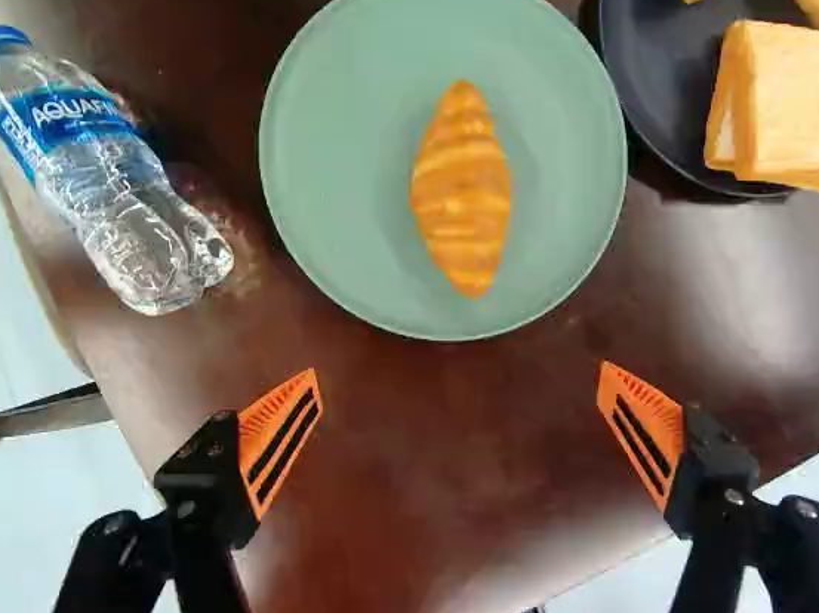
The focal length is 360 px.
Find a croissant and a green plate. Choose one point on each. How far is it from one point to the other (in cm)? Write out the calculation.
Croissant: at (462, 191), depth: about 21.8 cm
Green plate: at (332, 156), depth: about 24.7 cm
Gap across the image: about 9.7 cm
Depth gap = 24.7 - 21.8 = 2.9 cm
Distance = sqrt(gap across the image^2 + depth gap^2) = sqrt(9.7^2 + 2.9^2) = 10.1 cm
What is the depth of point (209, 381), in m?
0.256
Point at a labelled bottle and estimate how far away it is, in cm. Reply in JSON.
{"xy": [101, 176], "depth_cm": 19.4}
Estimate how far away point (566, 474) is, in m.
0.285
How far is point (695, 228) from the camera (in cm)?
28.4
